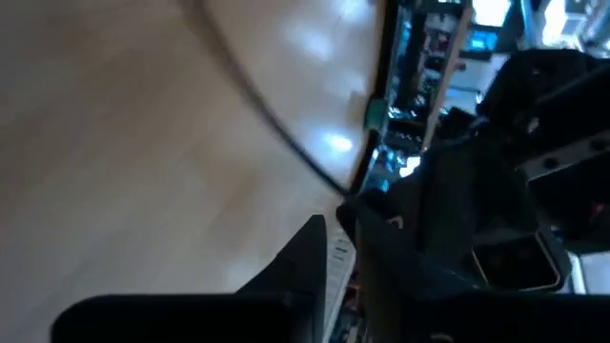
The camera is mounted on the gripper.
how far is the spot at (369,224) from the spot at (157,292) in real life
In millimetres, please. Roughly is fine. Write numbers in words. one hundred eleven millimetres
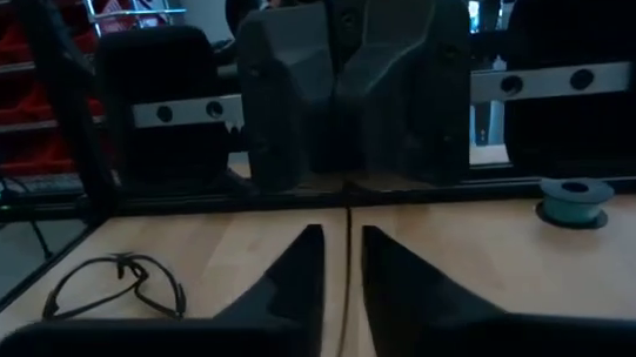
how far is the spot at (294,308) from the spot at (621,289) in real life
In millimetres, please. Roughly is fine. Write numbers in words. three hundred eighty-five millimetres
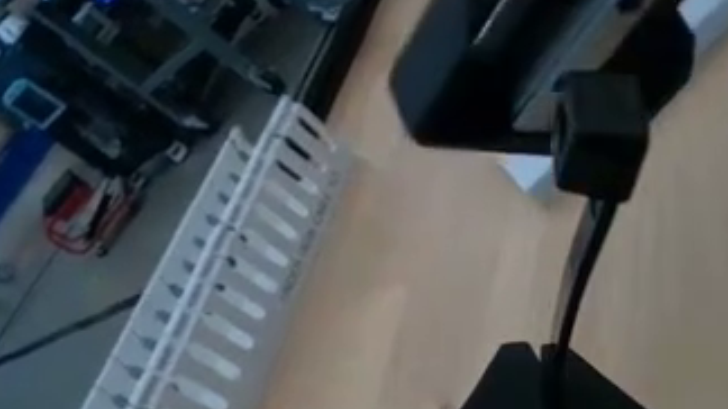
how far is the spot at (268,73) from the spot at (275,241) in real life
In millimetres, please. Roughly is fine. Write numbers in words. three thousand one hundred forty-seven millimetres
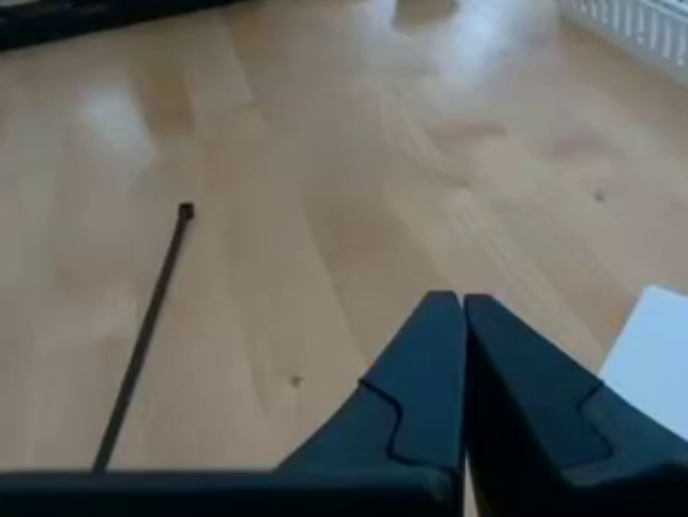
how far is the spot at (181,277) from the spot at (103,223) in real life
In millimetres, please. Roughly is fine. Write numbers in words. seventy-one millimetres
